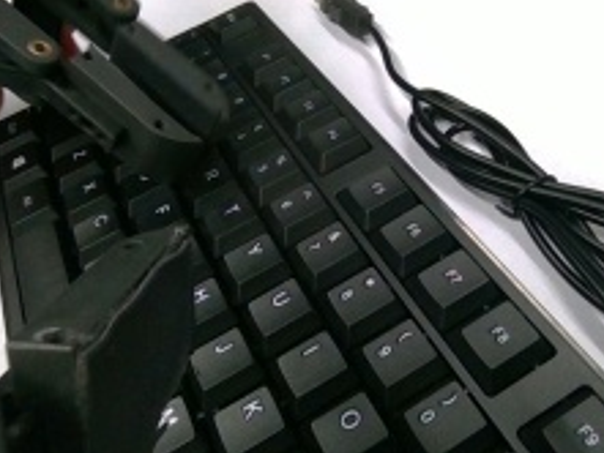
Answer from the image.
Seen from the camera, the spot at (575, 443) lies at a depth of 12 cm.
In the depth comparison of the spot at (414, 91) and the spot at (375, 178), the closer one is the spot at (375, 178).
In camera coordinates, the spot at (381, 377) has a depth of 14 cm.
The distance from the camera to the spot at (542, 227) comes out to 17 cm.
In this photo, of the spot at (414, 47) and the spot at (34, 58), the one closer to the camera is the spot at (34, 58).
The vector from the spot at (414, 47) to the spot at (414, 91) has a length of 5 cm.
